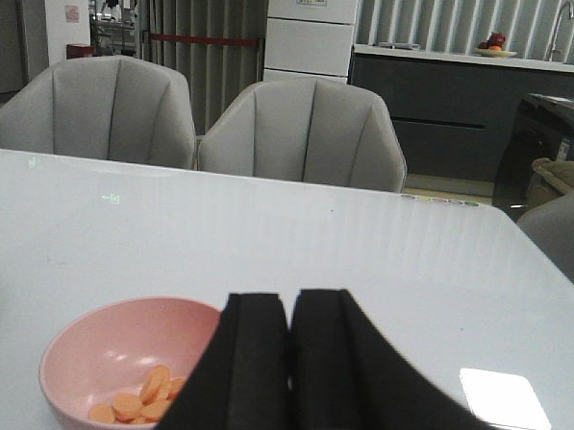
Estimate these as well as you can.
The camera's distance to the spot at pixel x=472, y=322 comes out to 512 mm.
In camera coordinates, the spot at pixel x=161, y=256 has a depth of 574 mm.
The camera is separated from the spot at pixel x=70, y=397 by 329 mm.
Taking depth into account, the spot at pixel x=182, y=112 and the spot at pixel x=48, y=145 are 351 mm apart.
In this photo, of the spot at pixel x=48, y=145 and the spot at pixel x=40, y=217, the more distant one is the spot at pixel x=48, y=145.
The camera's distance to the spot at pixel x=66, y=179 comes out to 791 mm.
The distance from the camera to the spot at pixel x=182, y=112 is 1121 mm.
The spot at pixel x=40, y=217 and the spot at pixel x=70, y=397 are 389 mm apart.
